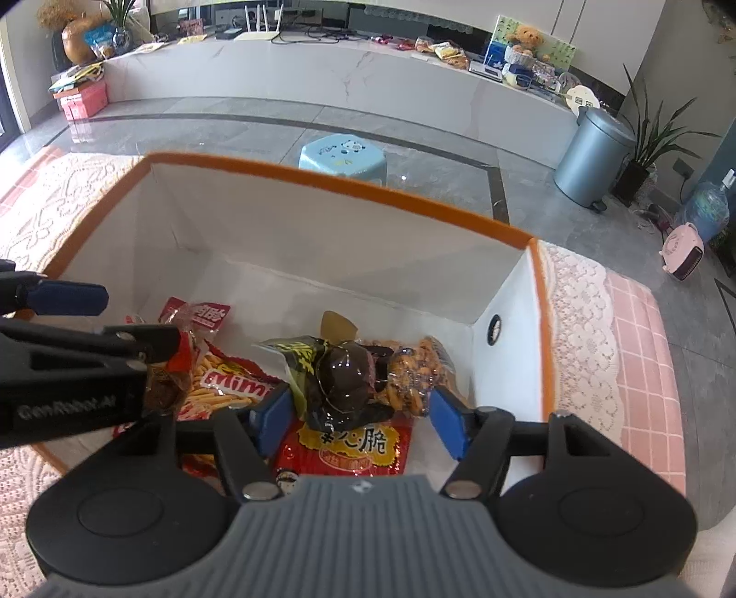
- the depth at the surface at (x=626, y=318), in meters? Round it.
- 0.33 m
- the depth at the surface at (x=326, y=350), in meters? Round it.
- 0.20 m
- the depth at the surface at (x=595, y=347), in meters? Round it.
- 0.30 m
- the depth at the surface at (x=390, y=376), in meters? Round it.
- 0.22 m
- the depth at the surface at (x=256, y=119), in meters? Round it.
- 1.23 m
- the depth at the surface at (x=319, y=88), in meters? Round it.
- 1.27 m
